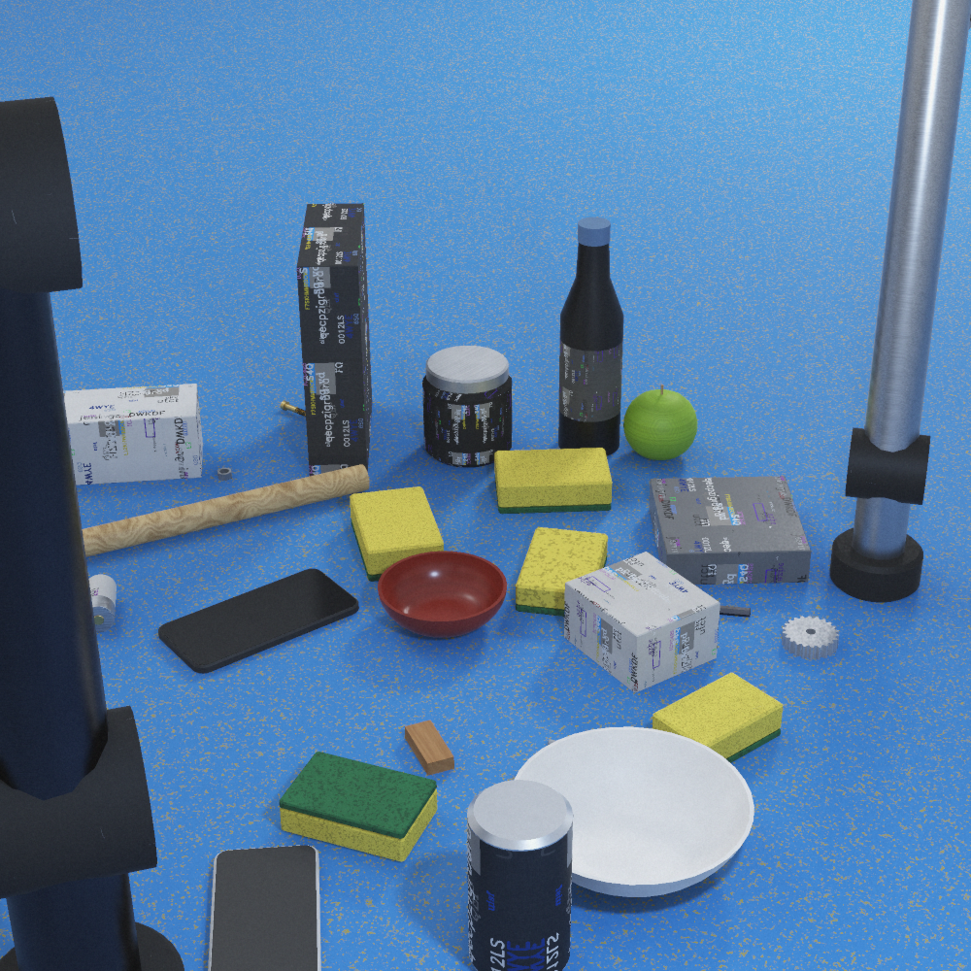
The can near (519, 878) or the point at (516, 724), farther from camera? Answer: the point at (516, 724)
The box near (729, 529) or the sponge near (358, 806), farther from camera? Answer: the box
The hammer near (224, 510) or the point at (552, 772), farther from camera? Answer: the hammer near (224, 510)
The point at (637, 673) or the point at (84, 939), farther from camera? Answer: the point at (637, 673)
The point at (588, 447) or the point at (652, 724), farther from camera? Answer: the point at (588, 447)
